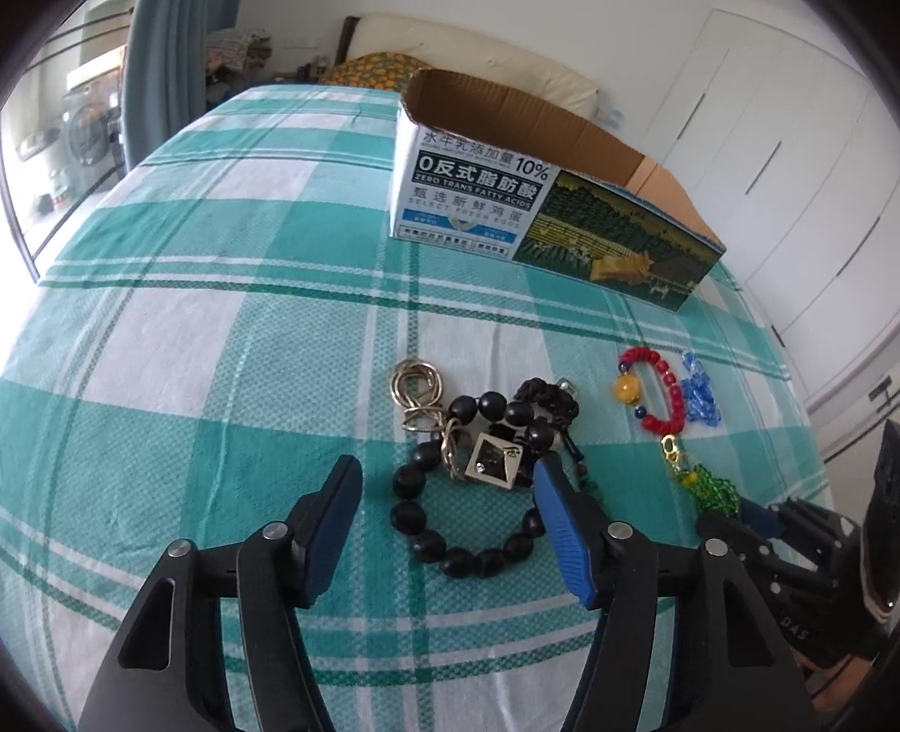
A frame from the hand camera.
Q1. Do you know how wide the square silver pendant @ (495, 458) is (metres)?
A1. 0.020 m

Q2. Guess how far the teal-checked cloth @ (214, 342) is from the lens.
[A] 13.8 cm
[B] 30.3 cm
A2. [A] 13.8 cm

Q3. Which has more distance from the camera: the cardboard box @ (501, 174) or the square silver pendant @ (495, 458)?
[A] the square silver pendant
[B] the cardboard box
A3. [B] the cardboard box

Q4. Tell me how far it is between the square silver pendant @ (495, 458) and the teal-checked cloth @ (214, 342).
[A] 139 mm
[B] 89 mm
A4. [A] 139 mm

